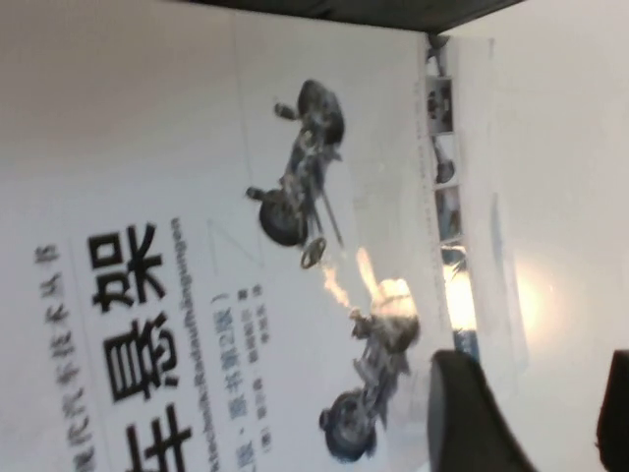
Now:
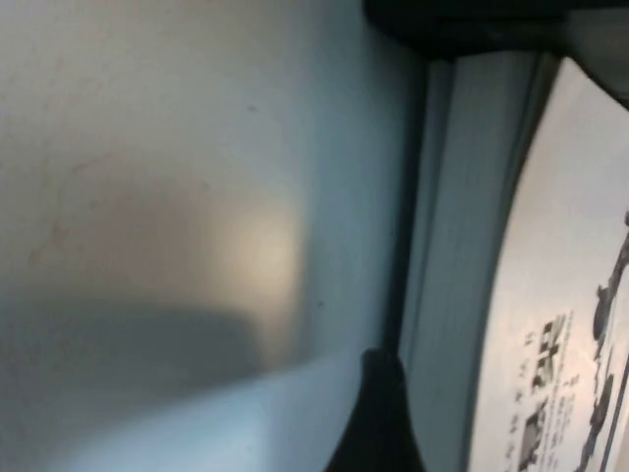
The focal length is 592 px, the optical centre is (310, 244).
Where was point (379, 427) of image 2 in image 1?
on the gripper
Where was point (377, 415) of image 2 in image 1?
on the gripper
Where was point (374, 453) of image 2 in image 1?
on the gripper
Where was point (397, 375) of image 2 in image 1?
on the gripper
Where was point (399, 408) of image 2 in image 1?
on the gripper
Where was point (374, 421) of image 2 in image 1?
on the gripper
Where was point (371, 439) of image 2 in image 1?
on the gripper
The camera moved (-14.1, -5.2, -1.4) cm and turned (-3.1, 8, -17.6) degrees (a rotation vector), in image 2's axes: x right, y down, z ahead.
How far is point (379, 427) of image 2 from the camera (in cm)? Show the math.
In image 1: it moves with the camera, so can't triangulate
Depth by eye ≈ 8.3 cm
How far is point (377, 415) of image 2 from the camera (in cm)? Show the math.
In image 1: it moves with the camera, so can't triangulate
Depth by eye ≈ 8.6 cm
